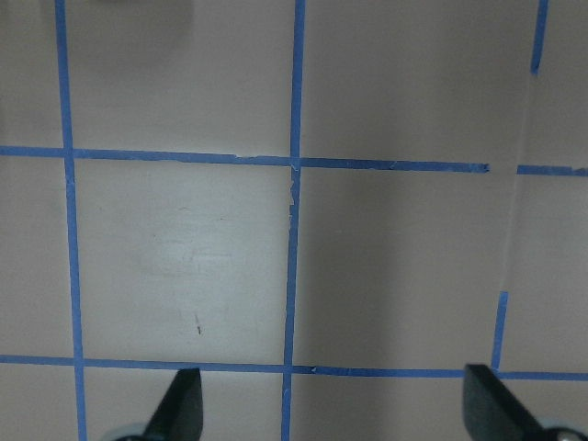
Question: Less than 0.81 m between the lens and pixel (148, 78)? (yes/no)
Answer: Yes.

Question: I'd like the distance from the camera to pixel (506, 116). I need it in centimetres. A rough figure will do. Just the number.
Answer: 44

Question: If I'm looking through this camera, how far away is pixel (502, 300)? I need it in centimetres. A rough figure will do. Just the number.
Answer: 48

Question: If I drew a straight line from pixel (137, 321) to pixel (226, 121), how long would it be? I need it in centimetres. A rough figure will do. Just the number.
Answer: 25

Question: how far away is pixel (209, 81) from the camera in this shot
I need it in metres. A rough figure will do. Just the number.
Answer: 0.44

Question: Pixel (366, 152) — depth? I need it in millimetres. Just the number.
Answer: 450

